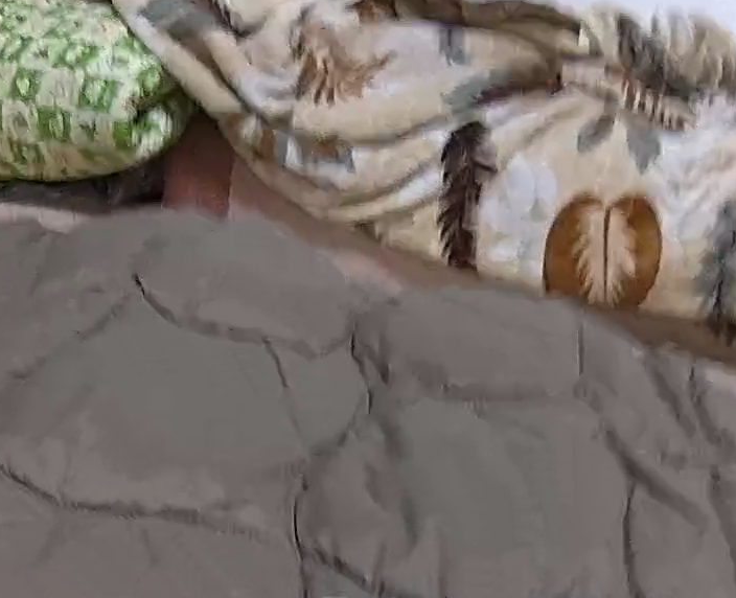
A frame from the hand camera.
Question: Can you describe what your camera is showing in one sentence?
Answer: A quilted grey cover lies across the lower part of the view, with a cream fabric printed with brown and grey shapes above it and a green-and-white patterned, cushion-like item at the top left.

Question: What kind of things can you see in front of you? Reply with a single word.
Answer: Fabrics

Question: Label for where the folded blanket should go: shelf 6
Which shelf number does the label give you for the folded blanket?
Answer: The label says the folded blanket should go on shelf 6.

Question: Any idea how far point (82, 128) is from the point near (206, 440)? No need to be exact.
Answer: 21 inches

Question: How far does point (630, 40) lie from the point of view of this shot? No need to be exact.
Answer: 27 inches

